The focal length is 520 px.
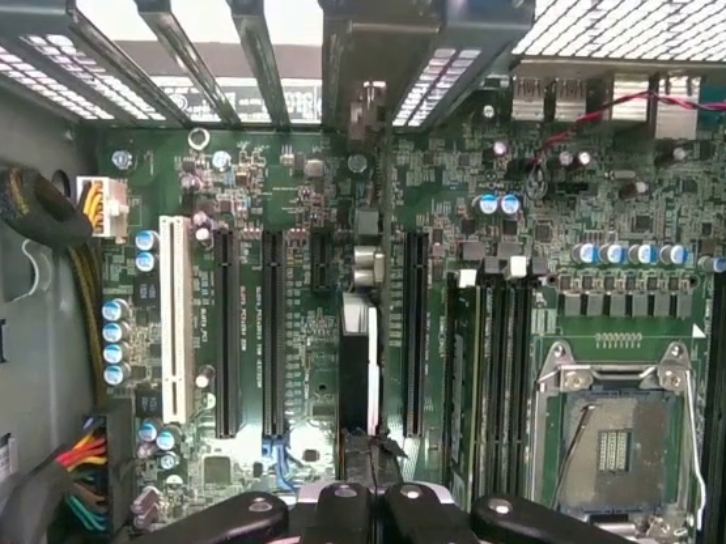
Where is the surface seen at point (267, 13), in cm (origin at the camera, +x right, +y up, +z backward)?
(-2.2, 5.8, -11.7)

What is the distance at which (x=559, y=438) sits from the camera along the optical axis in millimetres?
236

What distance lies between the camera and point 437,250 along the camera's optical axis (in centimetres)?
22.8

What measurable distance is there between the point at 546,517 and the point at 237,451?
0.16m

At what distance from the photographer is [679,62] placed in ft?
0.65

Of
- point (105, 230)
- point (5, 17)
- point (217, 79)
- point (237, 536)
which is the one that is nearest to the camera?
point (237, 536)

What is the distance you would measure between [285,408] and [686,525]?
0.20 metres

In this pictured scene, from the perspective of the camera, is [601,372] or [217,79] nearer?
[217,79]

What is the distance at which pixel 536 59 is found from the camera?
0.19 m

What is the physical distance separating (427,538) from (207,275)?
162 millimetres

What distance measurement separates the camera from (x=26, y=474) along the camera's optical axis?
17.3cm

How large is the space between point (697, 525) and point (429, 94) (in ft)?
0.77

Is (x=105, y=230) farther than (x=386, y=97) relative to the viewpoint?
Yes

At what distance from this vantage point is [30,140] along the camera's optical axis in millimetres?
178

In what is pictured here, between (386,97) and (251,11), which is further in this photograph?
(386,97)

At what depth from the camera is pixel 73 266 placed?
0.20 meters

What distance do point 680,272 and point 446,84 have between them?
0.15 meters

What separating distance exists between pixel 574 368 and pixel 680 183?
0.315ft

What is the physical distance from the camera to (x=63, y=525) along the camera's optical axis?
178mm

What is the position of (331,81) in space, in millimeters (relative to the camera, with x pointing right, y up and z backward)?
(-10, 60, -164)

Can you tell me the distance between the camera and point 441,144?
0.747ft

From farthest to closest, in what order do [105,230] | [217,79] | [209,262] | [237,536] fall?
[209,262], [105,230], [217,79], [237,536]

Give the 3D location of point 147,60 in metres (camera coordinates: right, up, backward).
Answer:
(-0.061, 0.059, -0.144)
